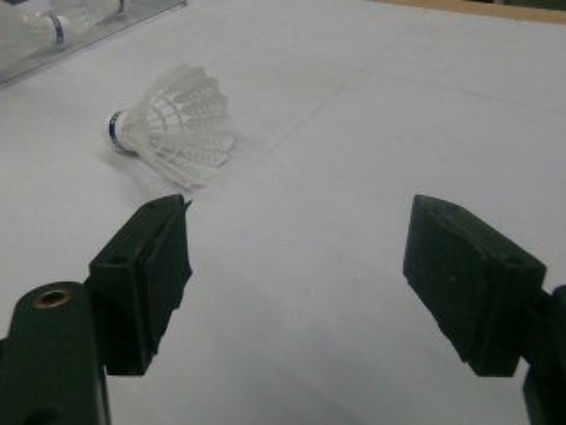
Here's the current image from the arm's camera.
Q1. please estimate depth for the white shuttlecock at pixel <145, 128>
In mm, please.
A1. 201 mm

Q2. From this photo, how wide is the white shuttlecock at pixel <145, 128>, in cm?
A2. 5.5 cm

